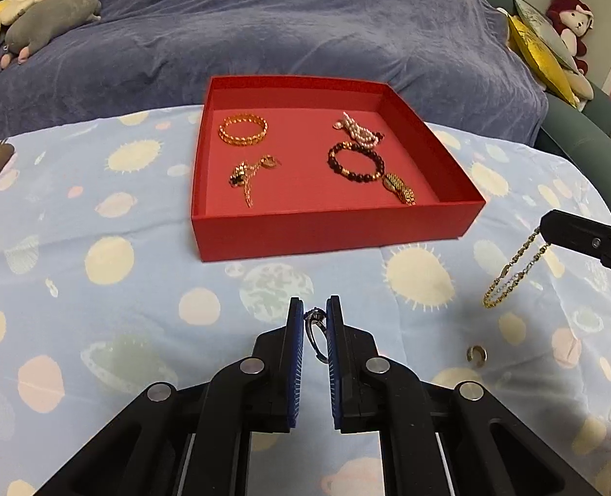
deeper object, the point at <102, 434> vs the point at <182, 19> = The point at <182, 19>.
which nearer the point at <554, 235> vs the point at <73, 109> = The point at <554, 235>.
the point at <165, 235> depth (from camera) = 23 centimeters.
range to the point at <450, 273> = 25 centimeters.
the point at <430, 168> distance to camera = 31 centimeters.
